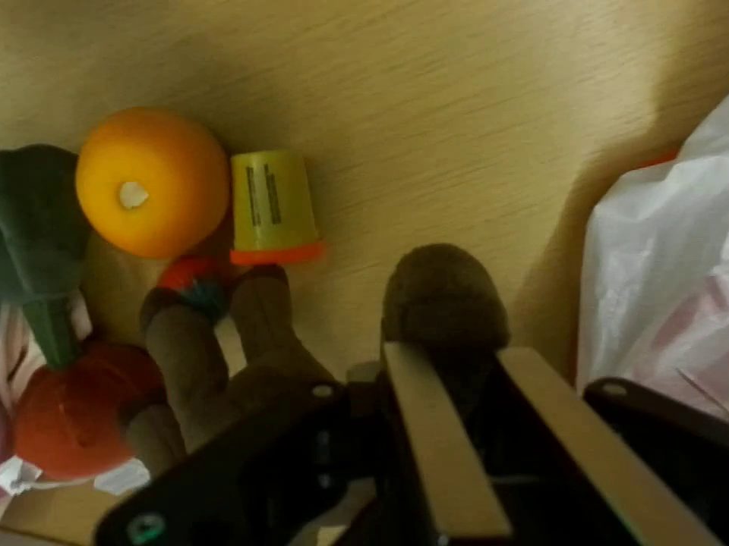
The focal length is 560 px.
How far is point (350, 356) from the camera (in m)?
0.353
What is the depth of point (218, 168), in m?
0.273
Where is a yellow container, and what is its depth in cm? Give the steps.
Position in the image: (277, 236)
Edges: (271, 151), (277, 263)
Size in pixels = √((277 − 271)² + (263 − 151)²) = 112 px
True size ≈ 5.5 cm
Depth = focal length × true size / size in pixels = 560 × 5.5 / 112 = 27.5 cm
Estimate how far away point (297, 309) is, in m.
0.343
